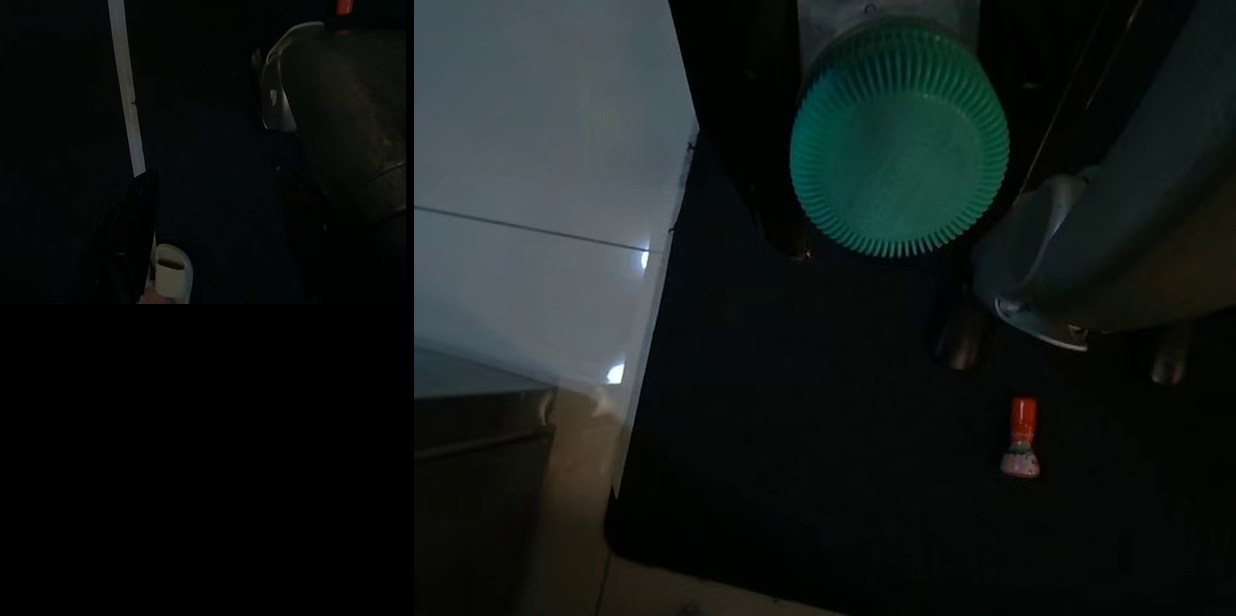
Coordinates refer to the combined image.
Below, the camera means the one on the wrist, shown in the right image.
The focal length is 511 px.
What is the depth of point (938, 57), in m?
0.063
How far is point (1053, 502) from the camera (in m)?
0.568
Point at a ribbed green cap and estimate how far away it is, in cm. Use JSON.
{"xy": [900, 140], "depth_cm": 6.6}
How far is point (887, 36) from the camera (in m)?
0.064
